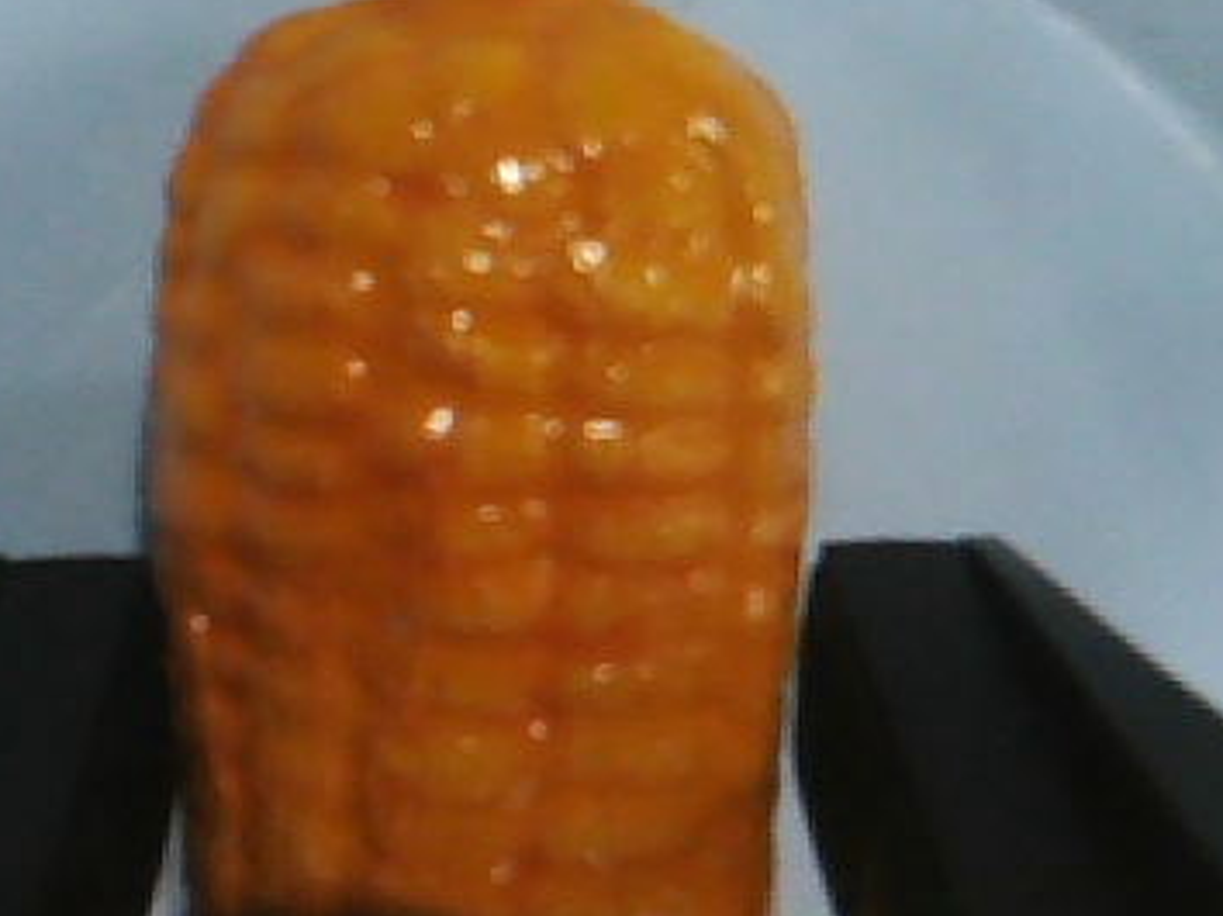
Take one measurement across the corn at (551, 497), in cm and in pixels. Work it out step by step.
True span: about 4.0 cm
Endpoints: (153, 497), (803, 497)
Span in pixels = 803 - 153 = 650 px
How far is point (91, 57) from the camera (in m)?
0.132
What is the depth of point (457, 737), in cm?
9.6
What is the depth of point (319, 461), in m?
0.097
